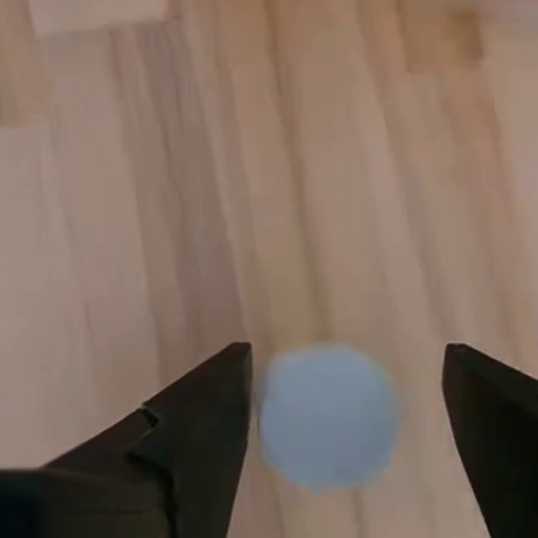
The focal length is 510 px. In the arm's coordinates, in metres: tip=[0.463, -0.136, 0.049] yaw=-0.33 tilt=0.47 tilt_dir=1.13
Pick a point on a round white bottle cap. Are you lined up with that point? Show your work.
Round white bottle cap: at (329, 414)
Going straight down, the gripper lands at: (355, 360)
Offset right in the picture: about -0.007 m
Offset up in the picture: about -0.009 m
Picture right, in the arm's axes = (cos(yaw), sin(yaw)) = (cos(-0.33), sin(-0.33)) = (0.946, -0.324)
Picture up, in the arm's axes = (-sin(yaw), cos(yaw)) = (0.324, 0.946)
Move = offset right * picture right + offset up * picture up = -0.007 * (0.946, -0.324) + (-0.009) * (0.324, 0.946) = (-0.010, -0.006) m
Goal = tip + move = (0.463, -0.136) + (-0.010, -0.006) = (0.453, -0.142) m
Length of the move = sqrt((-0.010)^2 + (-0.006)^2) = 0.012 m
Lined up (within 0.02 m)? 0.012 < 0.02, so yes
